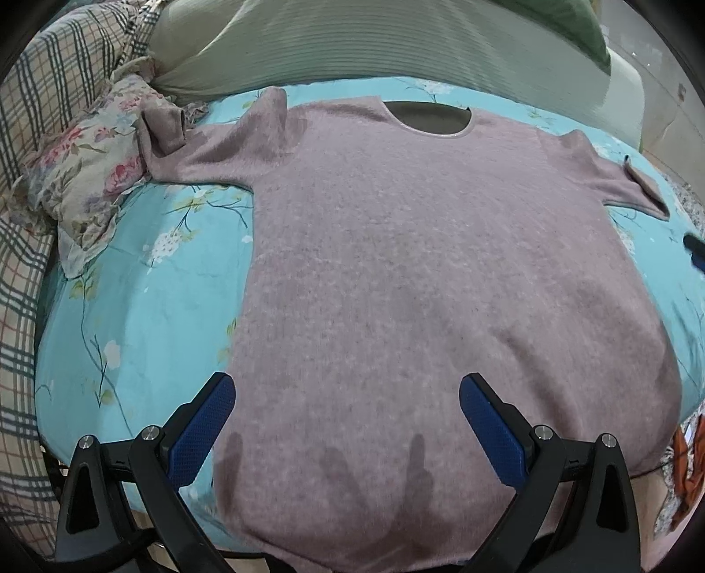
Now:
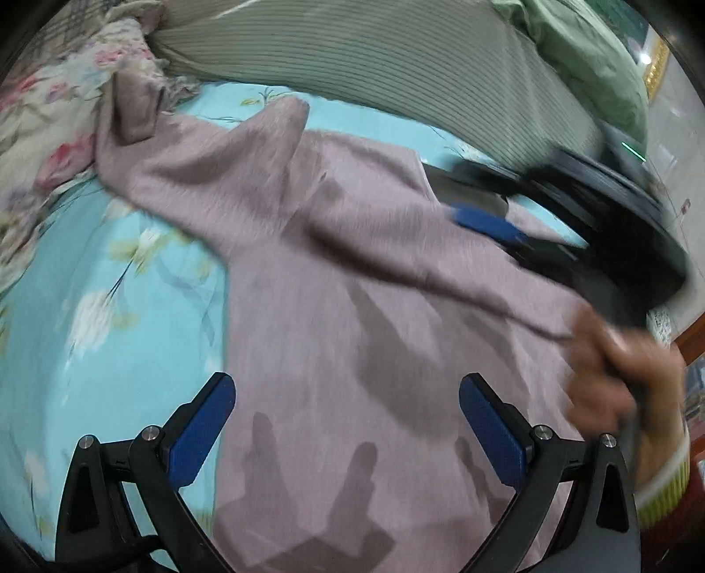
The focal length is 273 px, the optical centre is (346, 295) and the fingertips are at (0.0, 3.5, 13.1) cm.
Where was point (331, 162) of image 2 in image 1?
[313, 121]
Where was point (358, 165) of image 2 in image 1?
[333, 117]
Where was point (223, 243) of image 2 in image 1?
[248, 180]
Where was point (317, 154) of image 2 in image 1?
[303, 120]
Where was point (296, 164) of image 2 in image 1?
[290, 130]
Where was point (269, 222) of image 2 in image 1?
[275, 161]
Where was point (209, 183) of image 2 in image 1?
[233, 155]
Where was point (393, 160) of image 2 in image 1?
[359, 106]
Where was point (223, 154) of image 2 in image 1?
[237, 135]
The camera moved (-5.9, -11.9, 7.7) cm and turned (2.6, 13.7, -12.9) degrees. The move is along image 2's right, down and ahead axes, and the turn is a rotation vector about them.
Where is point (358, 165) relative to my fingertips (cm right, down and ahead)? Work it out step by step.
Match in image 1: (333, 117)
Lens distortion: too large to triangulate
Depth by eye: about 28.4 cm
Right of the camera: about 1.3 cm
Down from the camera: about -14.8 cm
From the fingertips = (right, down, depth) - fingertips = (1.3, -14.8, 28.4) - (0.0, 3.5, 13.1) = (1.3, -18.3, 15.3) cm
Between the fingers? no
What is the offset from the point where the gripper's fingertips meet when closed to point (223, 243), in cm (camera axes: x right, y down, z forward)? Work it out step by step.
Match in image 1: (248, 180)
Lens distortion: too large to triangulate
Depth by eye: about 19.4 cm
Right of the camera: about -9.6 cm
Down from the camera: about -4.1 cm
From the fingertips = (right, down, depth) - fingertips = (-9.6, -4.1, 19.4) - (0.0, 3.5, 13.1) = (-9.6, -7.6, 6.3) cm
Between the fingers? no
